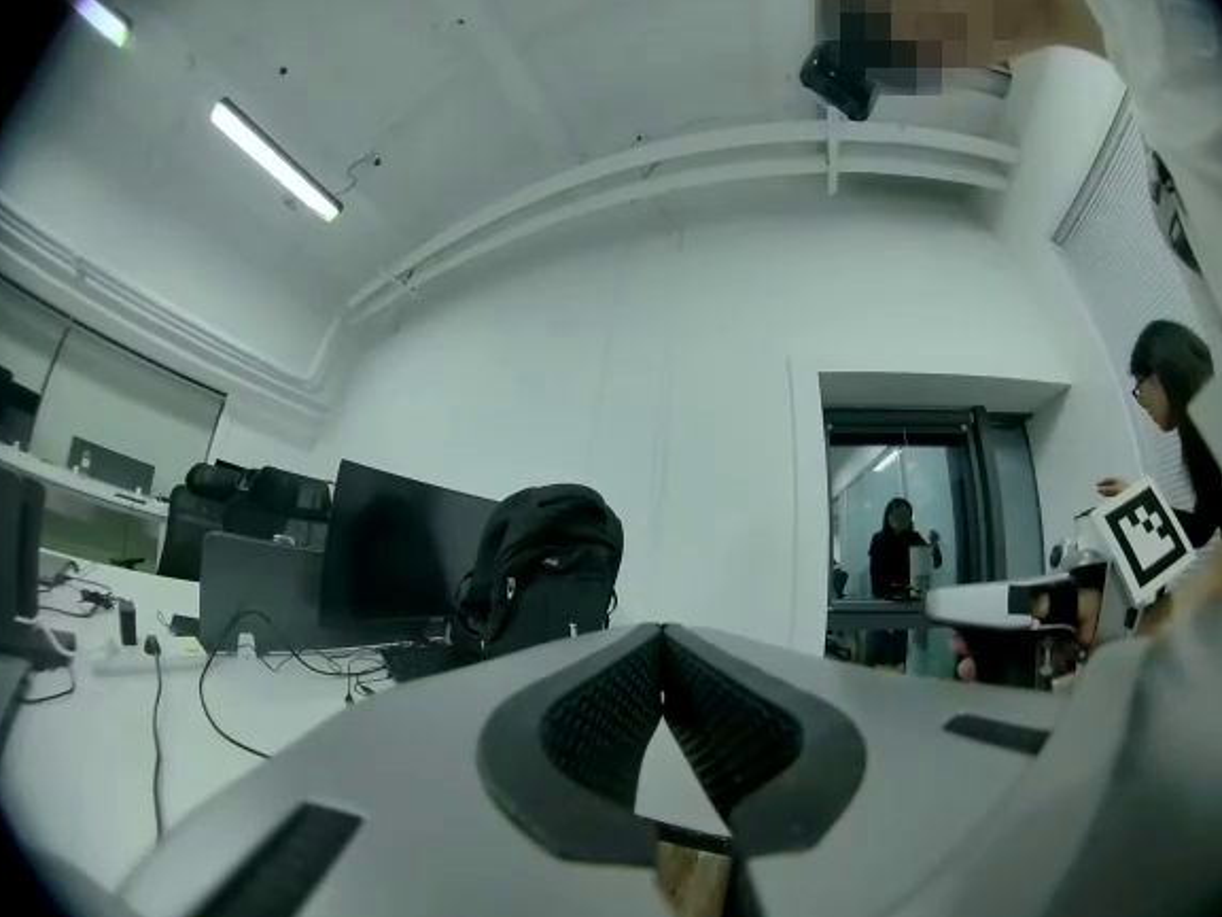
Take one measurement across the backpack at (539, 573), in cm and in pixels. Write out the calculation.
Physical size ≈ 27.6 cm
Opposite edges: (476, 562), (614, 587)
Size in pixels = √((614 - 476)² + (587 - 562)²) = 140 px
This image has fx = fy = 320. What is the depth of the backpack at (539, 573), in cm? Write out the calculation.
Distance = focal length × physical size / size in pixels = 320 × 27.6 / 140 = 63.1 cm
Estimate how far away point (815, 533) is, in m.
0.93
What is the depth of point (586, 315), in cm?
152.1
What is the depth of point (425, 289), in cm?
215.8
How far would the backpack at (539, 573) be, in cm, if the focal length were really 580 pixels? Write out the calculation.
Distance = focal length × physical size / size in pixels = 580 × 27.6 / 140 = 114.3 cm
